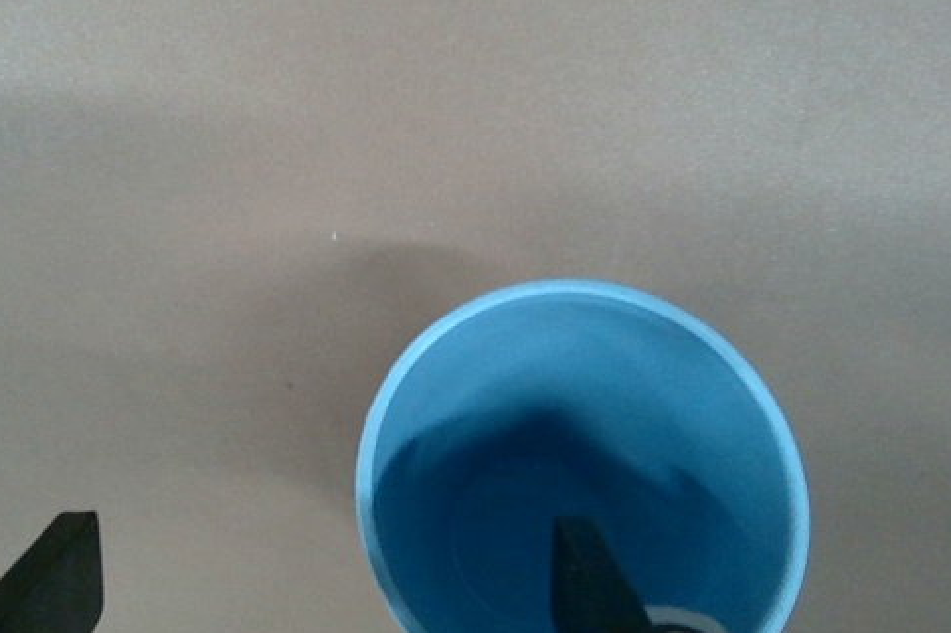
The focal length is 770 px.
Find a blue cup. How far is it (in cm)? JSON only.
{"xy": [558, 396], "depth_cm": 18.2}
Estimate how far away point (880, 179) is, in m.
0.208
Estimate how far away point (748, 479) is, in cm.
15.3
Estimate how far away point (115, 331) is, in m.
0.221
